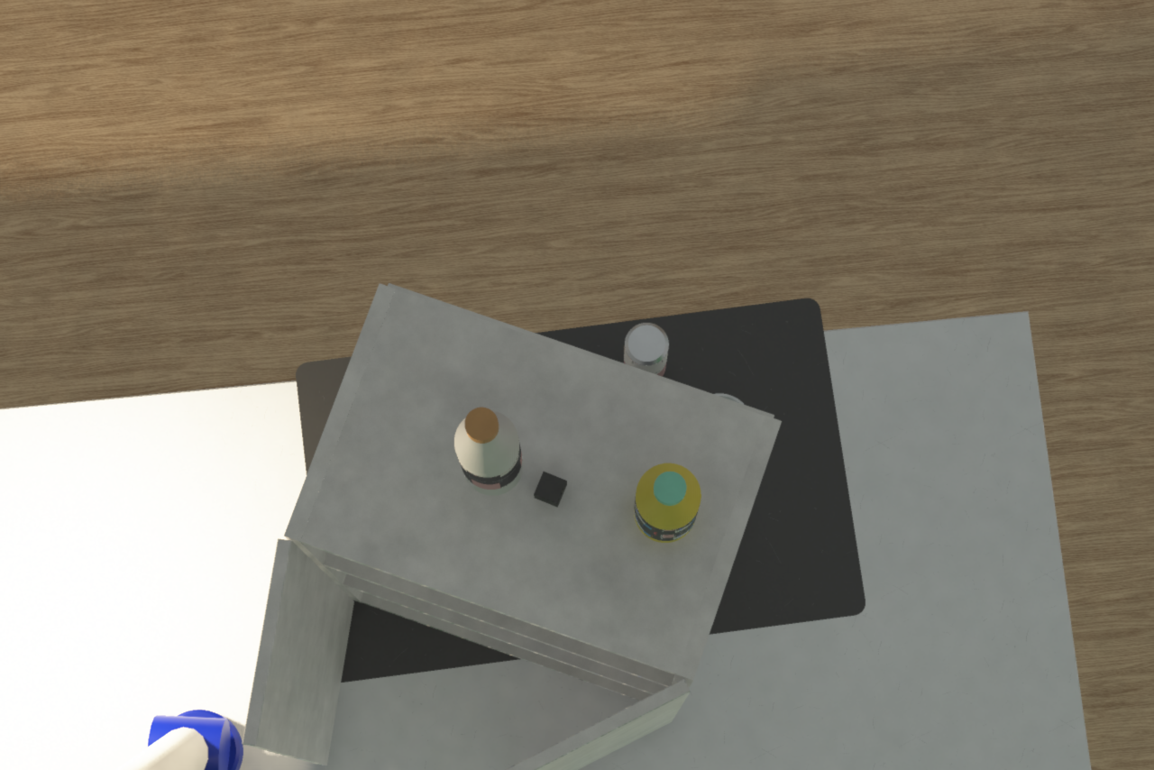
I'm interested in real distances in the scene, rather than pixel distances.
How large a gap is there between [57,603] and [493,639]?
1.783 ft

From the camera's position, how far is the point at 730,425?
225.0 centimetres

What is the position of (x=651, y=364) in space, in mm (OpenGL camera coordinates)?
(89, 24, -2730)

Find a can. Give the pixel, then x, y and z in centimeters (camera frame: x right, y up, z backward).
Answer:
(646, 348), at (8.4, 4.4, -273.0)

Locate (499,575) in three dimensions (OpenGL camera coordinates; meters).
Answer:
(-0.076, -0.186, -2.223)

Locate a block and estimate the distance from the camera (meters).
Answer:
(550, 489), 2.214 meters

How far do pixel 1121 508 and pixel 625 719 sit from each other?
4.845 ft

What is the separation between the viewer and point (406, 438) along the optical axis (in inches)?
88.59

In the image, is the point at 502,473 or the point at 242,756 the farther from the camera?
the point at 242,756

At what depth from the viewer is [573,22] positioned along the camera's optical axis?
3601 mm

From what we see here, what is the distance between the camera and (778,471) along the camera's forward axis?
2.83 metres

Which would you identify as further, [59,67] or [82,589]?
[59,67]

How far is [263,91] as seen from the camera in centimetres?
358.4

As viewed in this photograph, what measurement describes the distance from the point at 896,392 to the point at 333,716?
2.644ft

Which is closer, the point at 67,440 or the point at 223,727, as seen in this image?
the point at 223,727

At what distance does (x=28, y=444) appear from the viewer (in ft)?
9.35

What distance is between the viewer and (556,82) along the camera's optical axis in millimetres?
3582

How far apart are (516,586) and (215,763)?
2.001ft

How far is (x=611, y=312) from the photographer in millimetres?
3509
